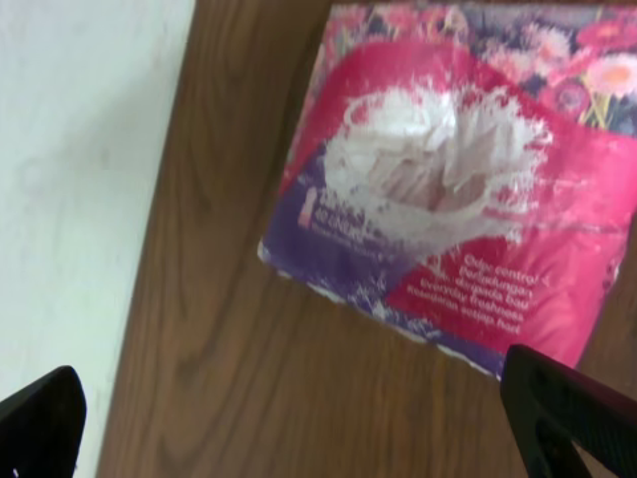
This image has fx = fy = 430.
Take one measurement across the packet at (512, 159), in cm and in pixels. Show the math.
Physical span ≈ 12.5 cm
Edges: (312, 77), (635, 210)
Span in pixels = √((635 - 312)² + (210 - 77)²) = 349 px
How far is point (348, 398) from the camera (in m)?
0.229
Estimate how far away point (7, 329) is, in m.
0.276
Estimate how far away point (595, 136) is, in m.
0.127
